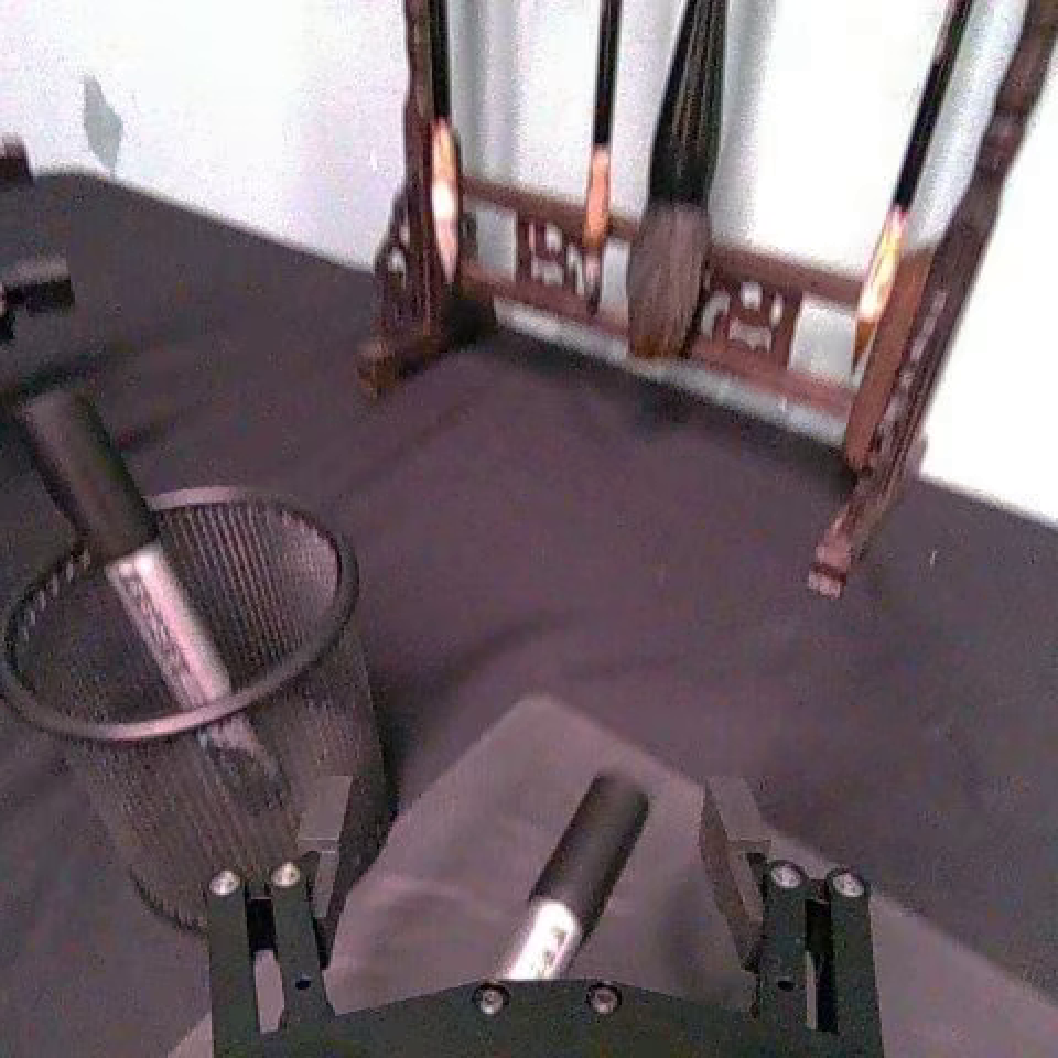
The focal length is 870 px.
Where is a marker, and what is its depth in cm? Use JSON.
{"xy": [576, 856], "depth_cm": 24.0}
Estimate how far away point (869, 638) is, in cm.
32.2
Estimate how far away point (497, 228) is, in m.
0.479
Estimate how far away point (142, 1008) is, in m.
0.229
